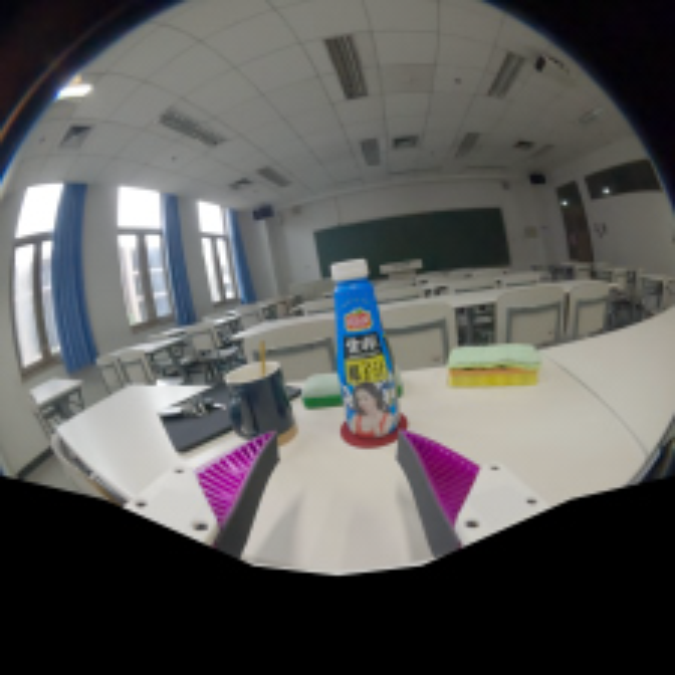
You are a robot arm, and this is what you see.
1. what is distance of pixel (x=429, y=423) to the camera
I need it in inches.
I'd estimate 12.3 in.
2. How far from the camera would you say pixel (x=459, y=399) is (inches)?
13.8 in from the camera.
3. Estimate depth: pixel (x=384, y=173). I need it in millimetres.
4728 mm or so.
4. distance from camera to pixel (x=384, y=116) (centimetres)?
241.3 cm from the camera.
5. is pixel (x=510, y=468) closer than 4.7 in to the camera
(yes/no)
No
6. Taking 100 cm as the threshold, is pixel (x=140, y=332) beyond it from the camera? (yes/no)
Yes
